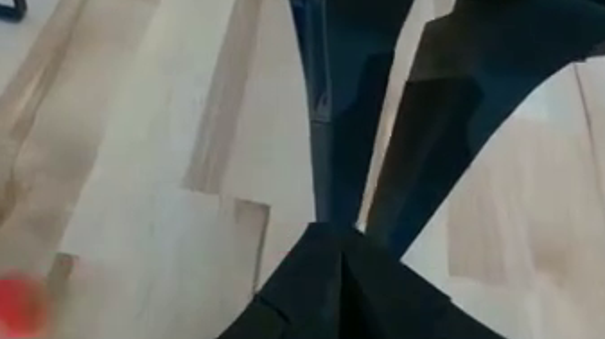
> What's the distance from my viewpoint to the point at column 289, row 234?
0.271m.
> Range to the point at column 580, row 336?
0.268m.
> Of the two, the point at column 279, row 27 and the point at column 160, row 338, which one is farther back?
The point at column 279, row 27.
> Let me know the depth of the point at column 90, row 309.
0.234m.
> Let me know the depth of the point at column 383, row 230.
0.139m.
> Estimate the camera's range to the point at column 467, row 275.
0.276m.
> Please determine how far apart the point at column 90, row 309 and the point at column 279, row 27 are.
0.199m.
